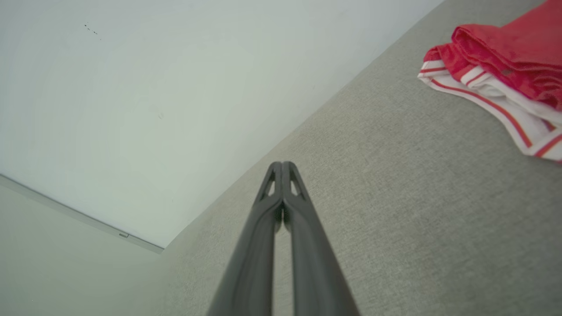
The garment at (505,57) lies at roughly 152 mm from the camera.
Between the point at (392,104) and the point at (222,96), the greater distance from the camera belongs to the point at (222,96).
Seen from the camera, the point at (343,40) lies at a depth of 550 mm.
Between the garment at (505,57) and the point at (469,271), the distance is 156 mm.
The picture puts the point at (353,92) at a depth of 367 mm.
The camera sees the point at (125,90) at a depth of 626 mm.
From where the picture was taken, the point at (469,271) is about 128 mm away.
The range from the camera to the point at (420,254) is 151 mm.
